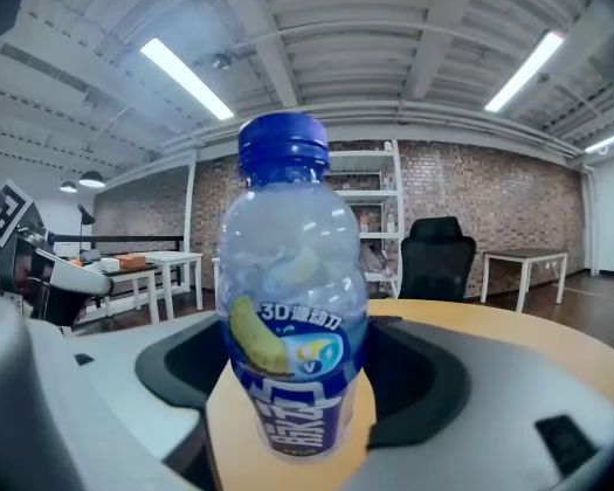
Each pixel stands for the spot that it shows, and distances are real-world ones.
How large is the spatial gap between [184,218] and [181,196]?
41.1 cm

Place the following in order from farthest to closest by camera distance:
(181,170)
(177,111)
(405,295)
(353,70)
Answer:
(181,170) > (177,111) > (353,70) > (405,295)

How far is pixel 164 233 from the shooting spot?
2.752m

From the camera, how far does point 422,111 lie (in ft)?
5.243

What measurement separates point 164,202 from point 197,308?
2.304 metres

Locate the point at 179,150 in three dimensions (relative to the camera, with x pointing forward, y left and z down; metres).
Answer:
(2.519, 2.346, -1.735)

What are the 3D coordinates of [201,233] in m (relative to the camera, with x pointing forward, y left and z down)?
(2.551, 1.686, -0.179)

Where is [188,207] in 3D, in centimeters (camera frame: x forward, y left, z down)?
(253.0, 195.9, -61.1)

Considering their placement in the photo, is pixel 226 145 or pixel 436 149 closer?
pixel 436 149

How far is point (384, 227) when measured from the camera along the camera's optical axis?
2041 mm

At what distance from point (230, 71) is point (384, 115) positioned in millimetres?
1886

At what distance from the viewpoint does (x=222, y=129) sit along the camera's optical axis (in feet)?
6.876

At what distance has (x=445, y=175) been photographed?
1.942 metres

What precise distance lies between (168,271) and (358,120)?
2888 millimetres

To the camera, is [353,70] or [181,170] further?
[181,170]

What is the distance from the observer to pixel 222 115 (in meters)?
1.479

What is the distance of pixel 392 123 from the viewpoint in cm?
198.0

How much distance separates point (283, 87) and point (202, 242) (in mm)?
2432

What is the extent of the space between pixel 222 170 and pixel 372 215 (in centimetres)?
232.5

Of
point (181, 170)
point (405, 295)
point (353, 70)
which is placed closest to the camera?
point (405, 295)

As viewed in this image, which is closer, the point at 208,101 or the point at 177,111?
the point at 208,101

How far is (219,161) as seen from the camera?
8.126 feet

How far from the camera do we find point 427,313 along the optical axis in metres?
0.498
